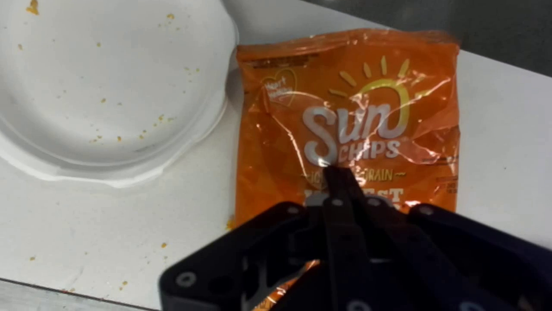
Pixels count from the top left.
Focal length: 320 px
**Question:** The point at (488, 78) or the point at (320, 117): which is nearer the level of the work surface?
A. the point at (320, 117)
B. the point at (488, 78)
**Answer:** B

